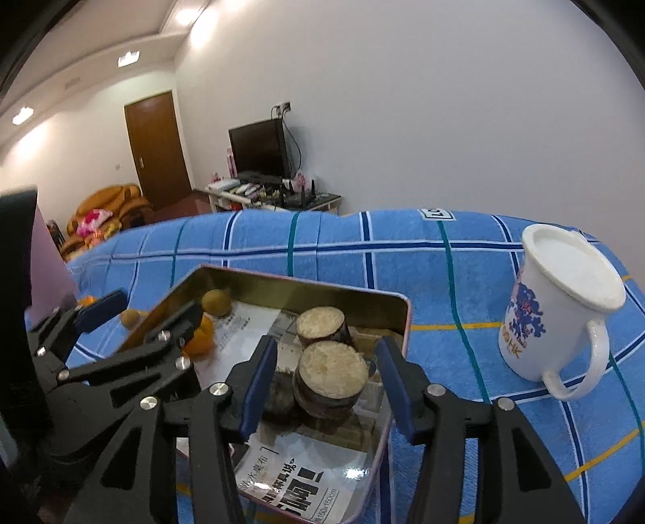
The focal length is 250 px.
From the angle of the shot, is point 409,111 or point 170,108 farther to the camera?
point 170,108

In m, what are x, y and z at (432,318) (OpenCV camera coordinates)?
(0.096, 0.036, 0.206)

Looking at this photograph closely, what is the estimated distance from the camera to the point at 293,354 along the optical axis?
190 millimetres

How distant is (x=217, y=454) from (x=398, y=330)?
0.538ft

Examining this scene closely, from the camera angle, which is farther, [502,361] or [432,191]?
[432,191]

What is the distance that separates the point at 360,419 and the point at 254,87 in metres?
2.260

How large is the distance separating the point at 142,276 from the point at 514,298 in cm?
41.2

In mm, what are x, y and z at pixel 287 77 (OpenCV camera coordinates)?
(-264, -1390, 1283)

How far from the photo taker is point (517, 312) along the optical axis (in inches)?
5.47

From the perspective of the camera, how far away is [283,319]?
0.723 ft

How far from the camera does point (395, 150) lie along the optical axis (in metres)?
1.102

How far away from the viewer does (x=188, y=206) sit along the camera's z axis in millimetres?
3390

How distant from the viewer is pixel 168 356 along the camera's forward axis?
99 mm

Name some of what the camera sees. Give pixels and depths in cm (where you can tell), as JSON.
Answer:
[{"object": "white printed mug", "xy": [560, 306]}, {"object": "tray", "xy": [306, 285], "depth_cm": 19.2}]

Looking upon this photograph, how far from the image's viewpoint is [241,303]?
0.241m

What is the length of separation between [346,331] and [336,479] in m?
0.098

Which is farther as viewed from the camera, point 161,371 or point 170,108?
point 170,108

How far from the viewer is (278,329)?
211mm
